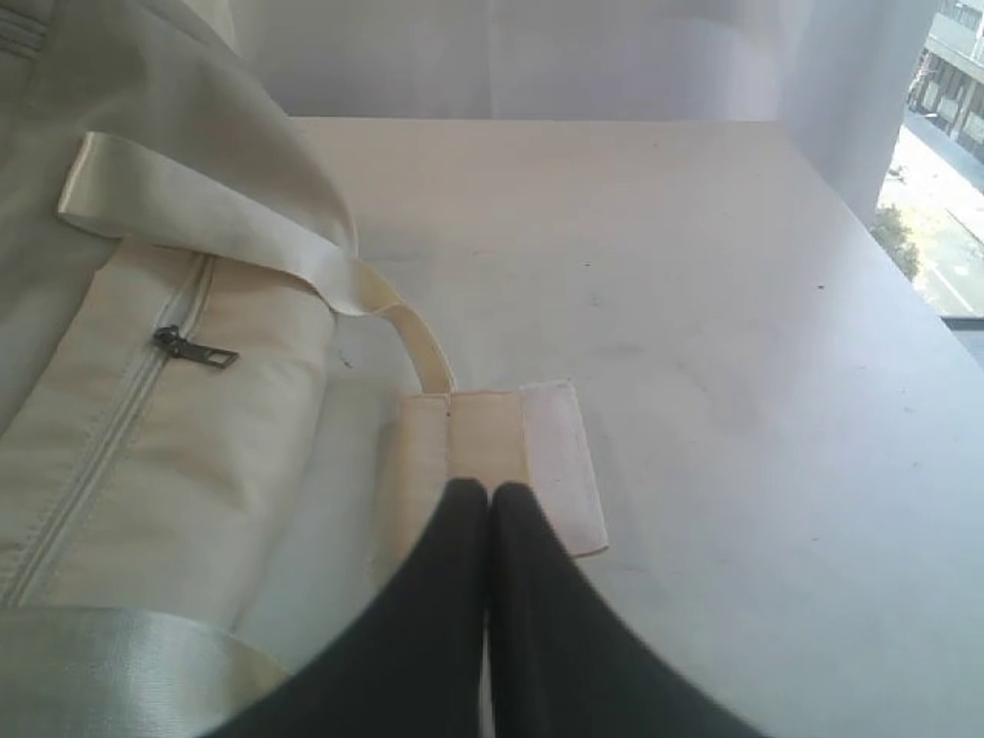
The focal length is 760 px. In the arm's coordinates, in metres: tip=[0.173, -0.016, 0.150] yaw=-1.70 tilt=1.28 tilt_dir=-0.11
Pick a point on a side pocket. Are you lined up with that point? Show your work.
Side pocket: pixel (156, 400)
Spot straight below the gripper: below the picture
Error right in the picture ≈ -0.128 m
Error up in the picture ≈ 0.140 m
Picture right, in the arm's axes = (cos(yaw), sin(yaw)) = (cos(-1.70), sin(-1.70)) = (-0.129, -0.992)
Picture up, in the arm's axes = (-sin(yaw), cos(yaw)) = (0.992, -0.129)
Move = error right · picture right + error up · picture up = -0.128 · (-0.129, -0.992) + 0.140 · (0.992, -0.129) = (0.155, 0.109) m
Target = tip + move = (0.173, -0.016) + (0.155, 0.109) = (0.328, 0.093) m
Length of the move = √(0.155² + 0.109²) = 0.189 m
Lined up (within 0.02 m)? 0.189 ≥ 0.02, so no
